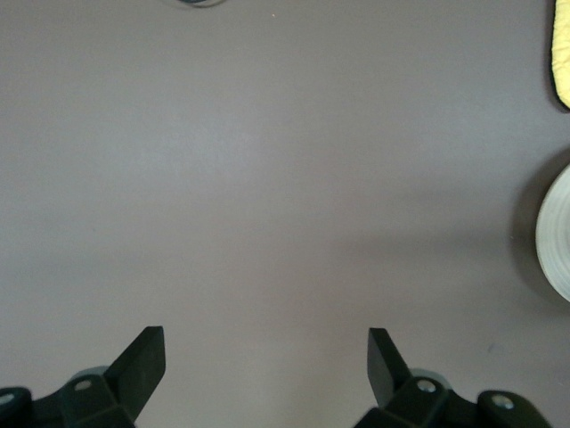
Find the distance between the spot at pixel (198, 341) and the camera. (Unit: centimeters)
64.7 cm
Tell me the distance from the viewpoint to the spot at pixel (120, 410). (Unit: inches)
3.4 in
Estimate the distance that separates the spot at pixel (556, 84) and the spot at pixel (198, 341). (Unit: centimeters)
73.8 cm
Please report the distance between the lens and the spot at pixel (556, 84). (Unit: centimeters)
52.6 cm
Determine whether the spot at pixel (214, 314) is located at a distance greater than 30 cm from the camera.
yes
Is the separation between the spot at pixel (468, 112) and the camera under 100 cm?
yes
